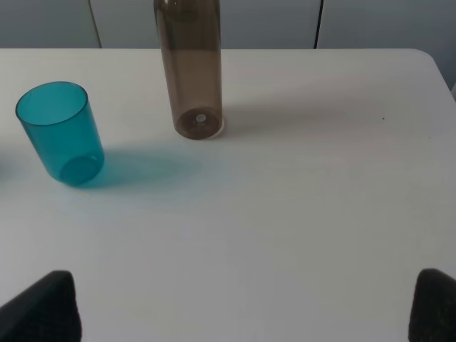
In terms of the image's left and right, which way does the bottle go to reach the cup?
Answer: left
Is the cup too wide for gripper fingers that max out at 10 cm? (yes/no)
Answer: no
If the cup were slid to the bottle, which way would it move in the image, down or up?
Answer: up
